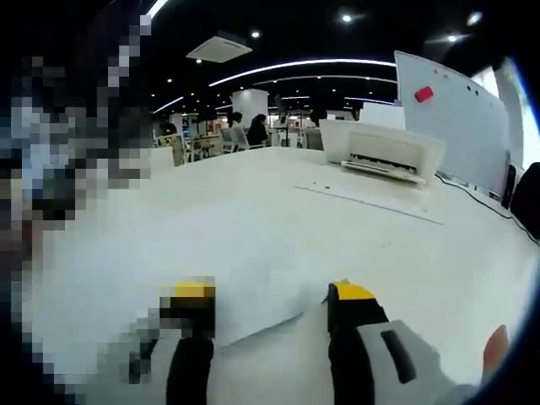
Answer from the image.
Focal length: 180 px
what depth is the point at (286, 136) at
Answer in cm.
That's 337.8 centimeters.
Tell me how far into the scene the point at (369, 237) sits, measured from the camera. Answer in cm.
Estimated at 17.9 centimeters.
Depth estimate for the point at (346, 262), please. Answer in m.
Around 0.145 meters.
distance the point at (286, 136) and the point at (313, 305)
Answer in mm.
Roughly 3590 millimeters in a straight line.
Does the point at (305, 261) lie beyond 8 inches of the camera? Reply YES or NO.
NO
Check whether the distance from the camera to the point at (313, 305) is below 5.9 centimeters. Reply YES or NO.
NO
